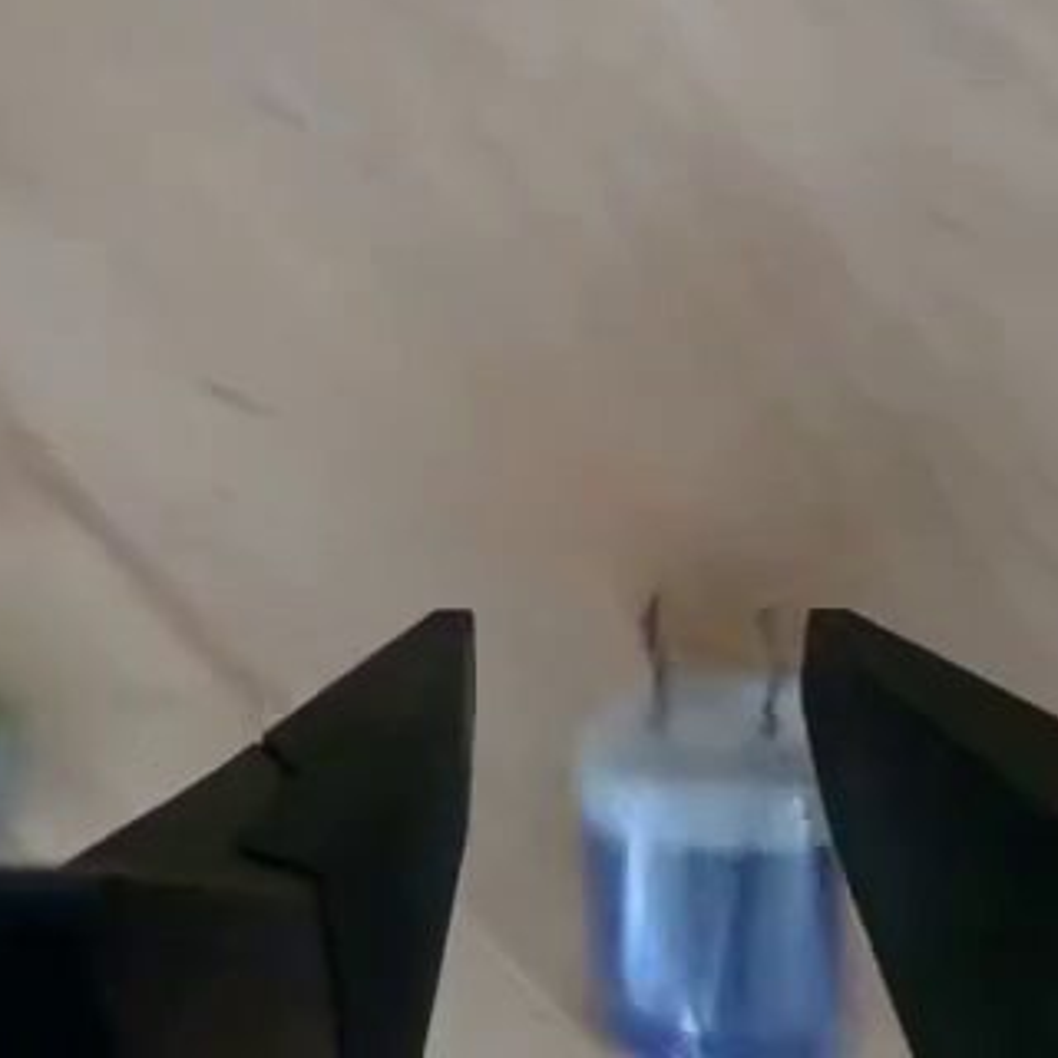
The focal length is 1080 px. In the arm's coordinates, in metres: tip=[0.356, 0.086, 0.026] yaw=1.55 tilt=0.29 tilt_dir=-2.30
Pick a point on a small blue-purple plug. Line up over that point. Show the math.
Small blue-purple plug: pixel (702, 857)
Going straight down, the gripper lands at: (664, 588)
Error right in the picture ≈ 0.006 m
Error up in the picture ≈ -0.024 m
Picture right, in the arm's axes = (cos(yaw), sin(yaw)) = (cos(1.55), sin(1.55)) = (0.021, 1.000)
Picture up, in the arm's axes = (-sin(yaw), cos(yaw)) = (-1.000, 0.021)
Move = error right × picture right + error up × picture up = 0.006 × (0.021, 1.000) + (-0.024) × (-1.000, 0.021) = (0.024, 0.005) m
Target = tip + move = (0.356, 0.086) + (0.024, 0.005) = (0.380, 0.091) m
Length of the move = √(0.024² + 0.005²) = 0.025 m
Lined up already (within 0.02 m)? 0.025 ≥ 0.02, so no
